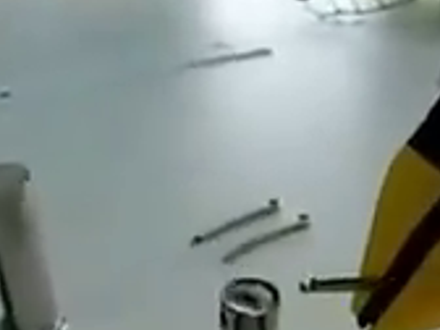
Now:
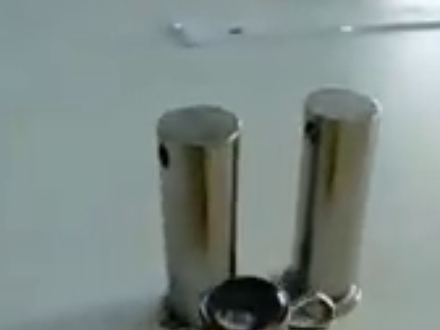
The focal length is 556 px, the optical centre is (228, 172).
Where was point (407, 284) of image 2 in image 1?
[114, 314]
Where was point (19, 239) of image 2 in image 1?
out of view
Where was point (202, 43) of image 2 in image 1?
out of view
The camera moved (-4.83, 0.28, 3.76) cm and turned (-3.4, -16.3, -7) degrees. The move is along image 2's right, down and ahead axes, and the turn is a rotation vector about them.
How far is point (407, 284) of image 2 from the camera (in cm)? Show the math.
Match in image 1: (114, 314)
Lens distortion: too large to triangulate
Depth: about 17.3 cm
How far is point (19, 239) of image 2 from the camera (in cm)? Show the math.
Match in image 1: out of view, so can't triangulate
Depth: about 19.0 cm
